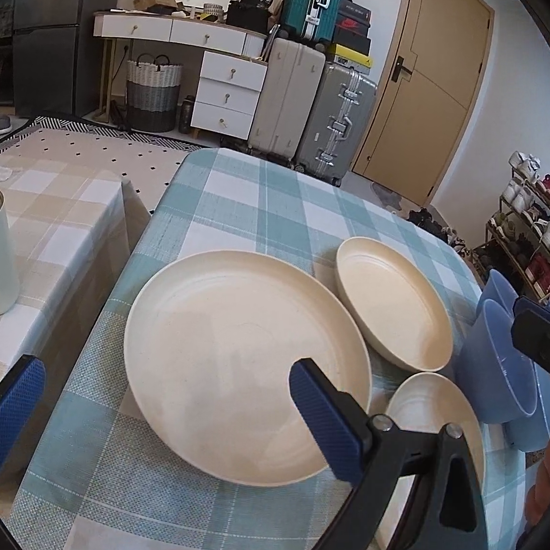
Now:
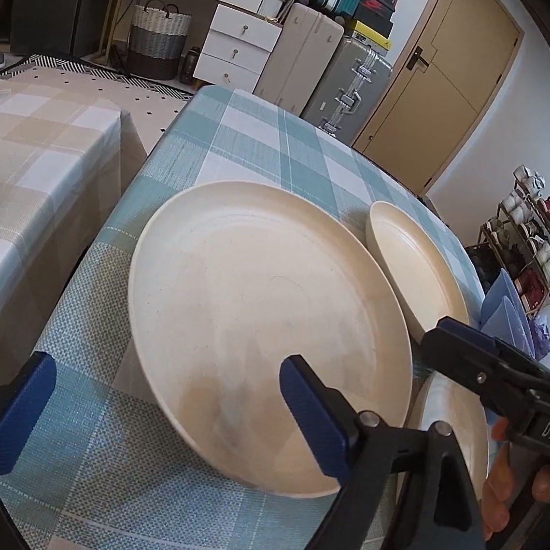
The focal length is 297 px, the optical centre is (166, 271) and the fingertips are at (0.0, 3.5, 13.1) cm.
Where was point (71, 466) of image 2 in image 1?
[90, 465]
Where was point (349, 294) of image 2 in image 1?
[314, 329]
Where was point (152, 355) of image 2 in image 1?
[143, 389]
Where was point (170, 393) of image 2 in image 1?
[156, 415]
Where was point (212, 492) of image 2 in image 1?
[193, 485]
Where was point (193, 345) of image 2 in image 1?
[175, 380]
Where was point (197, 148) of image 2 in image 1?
[182, 220]
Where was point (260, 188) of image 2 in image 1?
[231, 253]
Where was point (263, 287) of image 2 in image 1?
[233, 333]
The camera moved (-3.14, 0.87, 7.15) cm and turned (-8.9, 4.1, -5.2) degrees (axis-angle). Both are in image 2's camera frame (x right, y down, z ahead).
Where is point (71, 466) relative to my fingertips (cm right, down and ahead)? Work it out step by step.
Match in image 1: (90, 465)
Lens distortion: too large to triangulate
Estimated depth ≈ 11.7 cm
Right of the camera ≈ -4.7 cm
Down from the camera ≈ 9.6 cm
Offset = (right, down, depth) - fingertips = (-4.7, 9.6, 11.7) - (0.0, 3.5, 13.1) = (-4.7, 6.1, -1.4) cm
Between the fingers? no
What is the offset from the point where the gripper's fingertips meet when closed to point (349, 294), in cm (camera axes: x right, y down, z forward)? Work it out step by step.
Match in image 1: (314, 329)
Lens distortion: too large to triangulate
Estimated depth ≈ 22.2 cm
Right of the camera ≈ 15.9 cm
Down from the camera ≈ 2.0 cm
Offset = (right, down, depth) - fingertips = (15.9, 2.0, 22.2) - (0.0, 3.5, 13.1) = (15.9, -1.5, 9.1) cm
Between the fingers? no
